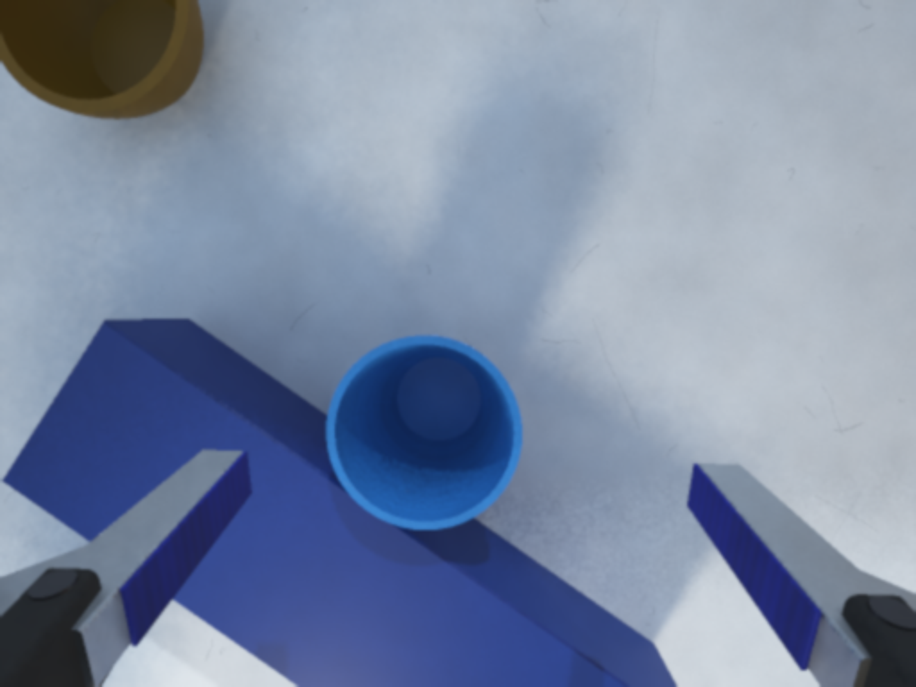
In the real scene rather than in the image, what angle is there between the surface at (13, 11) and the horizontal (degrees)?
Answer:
80 degrees.
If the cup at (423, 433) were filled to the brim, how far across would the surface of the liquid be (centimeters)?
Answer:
5 centimetres.
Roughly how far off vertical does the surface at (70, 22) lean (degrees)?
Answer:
30 degrees.
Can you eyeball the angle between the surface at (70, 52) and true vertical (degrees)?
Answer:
30 degrees.
